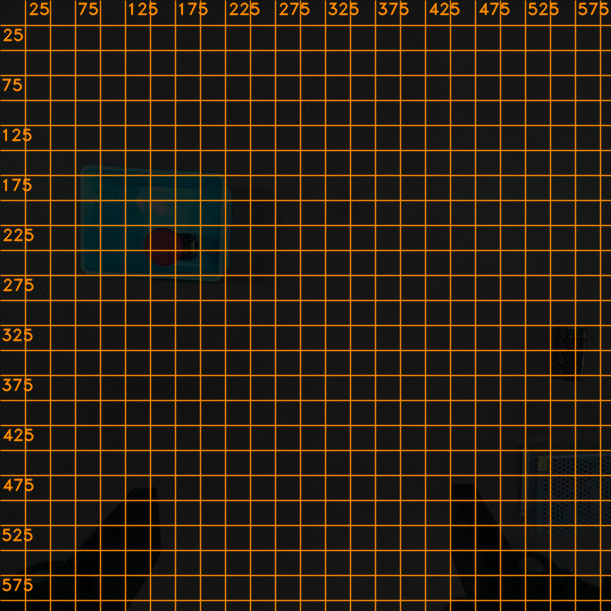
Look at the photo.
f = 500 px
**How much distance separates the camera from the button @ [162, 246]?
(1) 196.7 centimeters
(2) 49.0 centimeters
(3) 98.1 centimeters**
2

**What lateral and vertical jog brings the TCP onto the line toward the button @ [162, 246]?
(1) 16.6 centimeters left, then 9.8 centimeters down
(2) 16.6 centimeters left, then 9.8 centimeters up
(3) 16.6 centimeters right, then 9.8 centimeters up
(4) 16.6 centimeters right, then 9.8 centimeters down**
2

